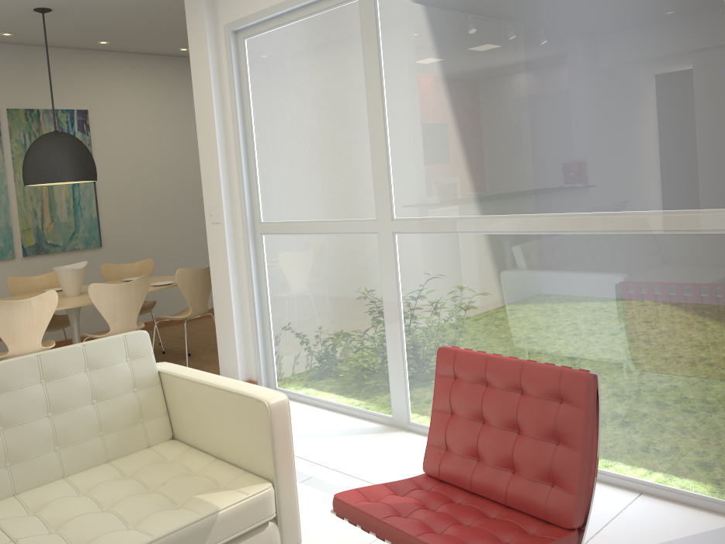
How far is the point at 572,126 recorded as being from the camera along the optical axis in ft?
10.3

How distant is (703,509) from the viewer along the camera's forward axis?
3.01m

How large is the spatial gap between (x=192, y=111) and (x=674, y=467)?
683 cm

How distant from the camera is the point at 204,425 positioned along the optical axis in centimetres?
288

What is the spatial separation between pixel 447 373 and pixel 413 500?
1.70 ft

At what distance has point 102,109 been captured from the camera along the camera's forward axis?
24.5 feet

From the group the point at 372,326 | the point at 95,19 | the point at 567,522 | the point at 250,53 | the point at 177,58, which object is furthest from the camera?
the point at 177,58

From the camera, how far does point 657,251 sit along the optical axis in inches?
117

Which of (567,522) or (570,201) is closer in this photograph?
(567,522)

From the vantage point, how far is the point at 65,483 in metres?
2.69

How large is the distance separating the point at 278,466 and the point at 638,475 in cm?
170

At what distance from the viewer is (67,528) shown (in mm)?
2352

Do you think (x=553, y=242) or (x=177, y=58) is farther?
(x=177, y=58)

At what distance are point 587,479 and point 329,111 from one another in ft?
9.05

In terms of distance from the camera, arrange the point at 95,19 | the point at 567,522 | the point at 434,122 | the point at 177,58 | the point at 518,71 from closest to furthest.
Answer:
the point at 567,522 < the point at 518,71 < the point at 434,122 < the point at 95,19 < the point at 177,58

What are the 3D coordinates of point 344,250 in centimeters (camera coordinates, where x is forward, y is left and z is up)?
(437, 12, 14)

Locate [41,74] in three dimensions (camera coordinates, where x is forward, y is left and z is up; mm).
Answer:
(7007, 3341, 2057)

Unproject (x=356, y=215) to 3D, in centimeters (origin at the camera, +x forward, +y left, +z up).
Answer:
(424, 4, 35)

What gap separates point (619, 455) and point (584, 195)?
1214 millimetres

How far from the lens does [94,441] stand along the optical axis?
9.36 feet

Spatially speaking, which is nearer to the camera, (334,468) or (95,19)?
(334,468)

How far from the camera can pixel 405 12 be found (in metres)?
3.73

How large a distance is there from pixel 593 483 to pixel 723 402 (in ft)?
3.02
